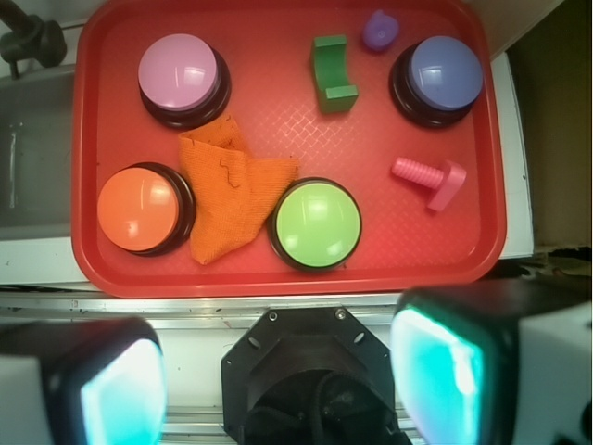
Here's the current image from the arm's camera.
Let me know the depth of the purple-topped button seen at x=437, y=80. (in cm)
26.6 centimetres

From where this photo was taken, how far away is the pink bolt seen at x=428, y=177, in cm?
27.7 centimetres

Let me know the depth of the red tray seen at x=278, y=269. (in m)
0.290 metres

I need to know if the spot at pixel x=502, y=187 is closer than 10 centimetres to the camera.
no

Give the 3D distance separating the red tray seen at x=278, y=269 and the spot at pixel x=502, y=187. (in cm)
22.9 centimetres

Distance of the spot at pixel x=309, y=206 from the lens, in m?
0.259 metres

